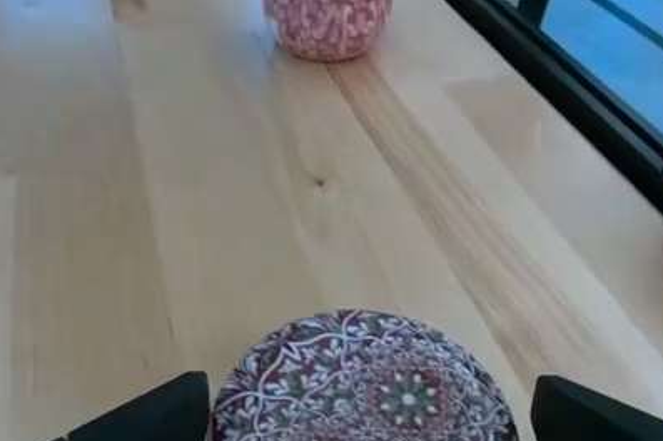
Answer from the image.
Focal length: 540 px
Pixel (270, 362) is 0.04 m above the work surface.
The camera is 0.14 m above the work surface.
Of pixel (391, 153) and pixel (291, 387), pixel (291, 387) is higher.
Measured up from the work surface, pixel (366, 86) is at 0.00 m.
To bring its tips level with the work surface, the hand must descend 0.04 m.
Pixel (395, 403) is 0.04 m above the work surface.
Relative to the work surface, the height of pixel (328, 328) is 0.04 m.
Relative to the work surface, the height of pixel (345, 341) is 0.04 m.
